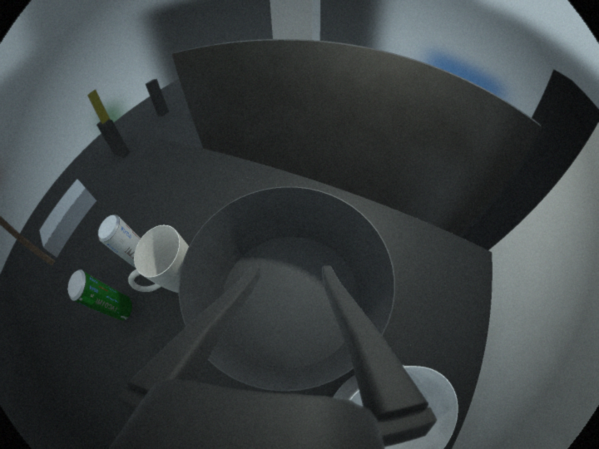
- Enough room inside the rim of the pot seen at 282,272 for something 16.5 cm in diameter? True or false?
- true
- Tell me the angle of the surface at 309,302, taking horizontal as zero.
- 0 degrees
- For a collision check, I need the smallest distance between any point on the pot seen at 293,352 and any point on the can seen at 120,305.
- 18.1 cm
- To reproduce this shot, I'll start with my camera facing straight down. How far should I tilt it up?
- 33 degrees
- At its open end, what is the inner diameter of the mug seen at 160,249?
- 8.4 cm
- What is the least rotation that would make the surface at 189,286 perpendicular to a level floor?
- 2 degrees
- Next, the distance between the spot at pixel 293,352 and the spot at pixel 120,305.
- 31.5 cm
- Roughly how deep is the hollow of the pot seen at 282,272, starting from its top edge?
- 11.4 cm
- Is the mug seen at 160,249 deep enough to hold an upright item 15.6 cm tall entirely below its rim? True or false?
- false
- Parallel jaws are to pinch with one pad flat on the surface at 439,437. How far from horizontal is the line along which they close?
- 1 degree
